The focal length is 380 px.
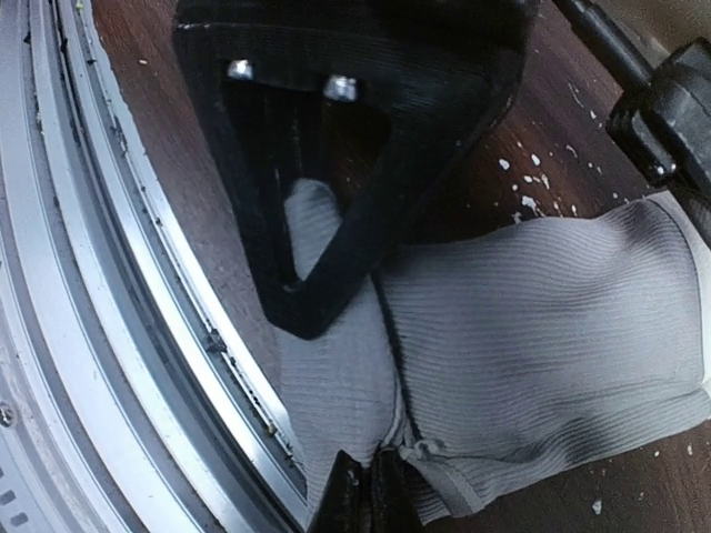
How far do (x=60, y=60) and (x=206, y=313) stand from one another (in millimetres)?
166

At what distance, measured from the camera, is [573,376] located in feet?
0.295

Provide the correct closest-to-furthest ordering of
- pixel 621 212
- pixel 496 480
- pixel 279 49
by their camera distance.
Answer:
pixel 279 49 → pixel 496 480 → pixel 621 212

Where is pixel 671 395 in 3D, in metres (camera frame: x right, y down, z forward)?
(0.100, 0.043, 0.087)

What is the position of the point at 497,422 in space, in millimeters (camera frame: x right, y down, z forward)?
(37, 43, 91)

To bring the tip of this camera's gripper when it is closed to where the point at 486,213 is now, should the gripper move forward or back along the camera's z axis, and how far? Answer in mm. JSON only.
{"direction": "forward", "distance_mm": 26}

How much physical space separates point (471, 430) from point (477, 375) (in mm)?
15

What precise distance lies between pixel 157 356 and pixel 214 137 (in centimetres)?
8.3

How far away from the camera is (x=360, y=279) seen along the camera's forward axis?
0.274 ft

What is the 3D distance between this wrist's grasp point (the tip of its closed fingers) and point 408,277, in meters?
0.053

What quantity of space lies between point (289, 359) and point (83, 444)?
0.092 metres

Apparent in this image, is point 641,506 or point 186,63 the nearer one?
point 186,63

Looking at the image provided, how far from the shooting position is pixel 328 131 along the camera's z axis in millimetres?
122

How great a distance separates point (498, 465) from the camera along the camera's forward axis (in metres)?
0.089

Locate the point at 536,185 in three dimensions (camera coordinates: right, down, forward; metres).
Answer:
(0.062, -0.027, 0.121)

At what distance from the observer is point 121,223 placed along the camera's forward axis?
0.134 meters

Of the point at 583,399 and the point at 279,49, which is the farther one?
the point at 583,399

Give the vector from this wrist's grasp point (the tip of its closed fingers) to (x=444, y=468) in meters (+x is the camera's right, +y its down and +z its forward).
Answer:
(0.020, -0.003, -0.008)

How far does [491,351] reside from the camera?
94mm

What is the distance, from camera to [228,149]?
75mm

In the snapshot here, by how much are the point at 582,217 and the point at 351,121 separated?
0.089m

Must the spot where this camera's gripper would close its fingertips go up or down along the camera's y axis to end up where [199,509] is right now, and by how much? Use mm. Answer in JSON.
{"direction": "down", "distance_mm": 28}

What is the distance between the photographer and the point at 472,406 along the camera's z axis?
3.63 inches

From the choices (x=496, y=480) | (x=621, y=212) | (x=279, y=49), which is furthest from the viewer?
(x=621, y=212)

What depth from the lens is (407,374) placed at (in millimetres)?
97

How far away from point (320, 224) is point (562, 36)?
14.7 centimetres

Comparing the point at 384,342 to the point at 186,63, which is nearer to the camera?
the point at 186,63
